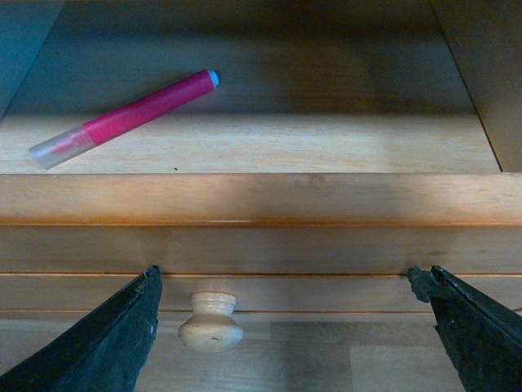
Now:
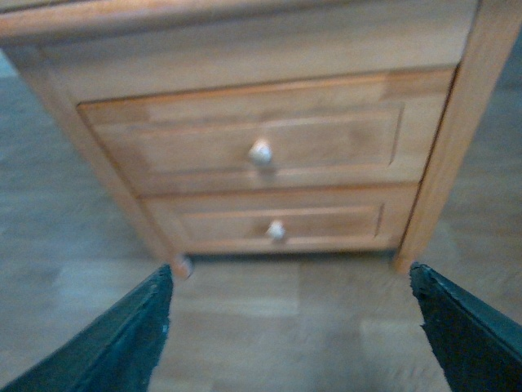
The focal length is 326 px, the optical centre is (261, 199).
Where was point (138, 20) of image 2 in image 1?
out of view
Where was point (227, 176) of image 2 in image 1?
hidden
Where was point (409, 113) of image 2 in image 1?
out of view
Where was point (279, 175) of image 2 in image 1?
hidden
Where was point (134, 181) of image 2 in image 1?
out of view
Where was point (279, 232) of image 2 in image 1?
hidden
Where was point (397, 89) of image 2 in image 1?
out of view
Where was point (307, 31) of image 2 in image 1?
out of view
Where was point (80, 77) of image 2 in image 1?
out of view
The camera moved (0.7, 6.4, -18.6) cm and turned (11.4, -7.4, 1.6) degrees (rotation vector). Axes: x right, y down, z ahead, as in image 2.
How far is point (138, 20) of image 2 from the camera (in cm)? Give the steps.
Same point in image 1: out of view, so can't triangulate
Depth: about 25.4 cm
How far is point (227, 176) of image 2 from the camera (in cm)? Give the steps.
Same point in image 1: hidden, so can't triangulate
Depth: about 40.0 cm
